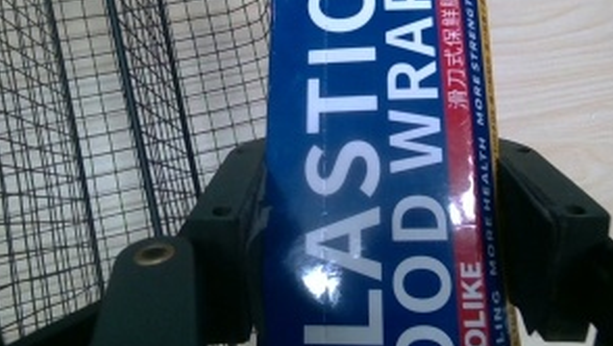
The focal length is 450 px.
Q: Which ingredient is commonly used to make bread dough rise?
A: Yeast
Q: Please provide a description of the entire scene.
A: A dark gripper is holding a glossy, mostly blue box with large white lettering that indicates plastic food wrap. A black wire mesh structure is visible on the left, and the surface in the background has a pale, wood-like appearance.
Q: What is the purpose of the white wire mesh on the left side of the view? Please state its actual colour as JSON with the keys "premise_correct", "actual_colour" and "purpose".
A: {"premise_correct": false, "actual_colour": "black", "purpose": "not certain from the photo; it resembles a basket"}
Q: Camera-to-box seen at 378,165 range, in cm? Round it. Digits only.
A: 8
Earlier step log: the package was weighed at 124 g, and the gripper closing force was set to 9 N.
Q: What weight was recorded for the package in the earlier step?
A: The recorded weight of the package was 124 g.
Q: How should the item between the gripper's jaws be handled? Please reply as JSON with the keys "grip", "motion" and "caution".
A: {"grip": "firm enough to prevent slipping, yet gentle enough not to crush the packaging", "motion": "slow and steady", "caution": "keep it clear of the nearby wire mesh"}
